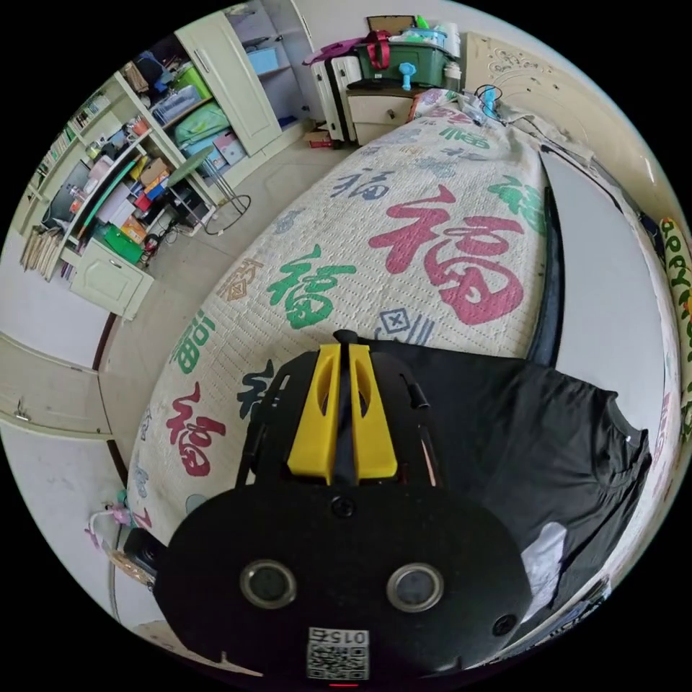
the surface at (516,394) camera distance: 23.6 centimetres.
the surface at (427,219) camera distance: 35.5 centimetres.
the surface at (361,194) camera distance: 41.0 centimetres.
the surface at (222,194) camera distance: 171.8 centimetres.
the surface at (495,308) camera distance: 28.3 centimetres.
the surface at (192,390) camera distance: 36.3 centimetres.
